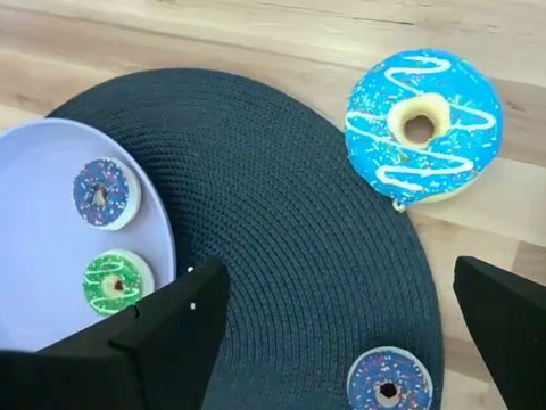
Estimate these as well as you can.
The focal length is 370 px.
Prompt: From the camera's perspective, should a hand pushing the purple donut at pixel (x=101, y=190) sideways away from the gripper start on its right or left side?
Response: right

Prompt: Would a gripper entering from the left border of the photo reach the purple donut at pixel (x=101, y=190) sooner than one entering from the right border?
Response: yes

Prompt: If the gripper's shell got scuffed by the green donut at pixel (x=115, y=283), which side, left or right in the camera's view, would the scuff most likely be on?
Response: left

